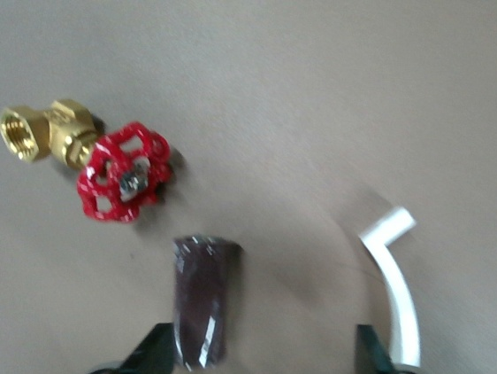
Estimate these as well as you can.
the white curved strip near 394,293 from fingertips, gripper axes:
right by 6cm, up by 2cm and forward by 0cm
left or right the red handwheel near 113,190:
left
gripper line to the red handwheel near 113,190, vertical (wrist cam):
up by 7cm
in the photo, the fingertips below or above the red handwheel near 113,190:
below
